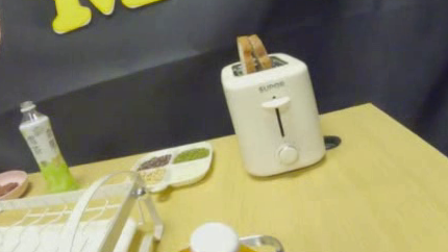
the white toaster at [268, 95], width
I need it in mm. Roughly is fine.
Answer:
122 mm.
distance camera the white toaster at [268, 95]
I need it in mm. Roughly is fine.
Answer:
458 mm.
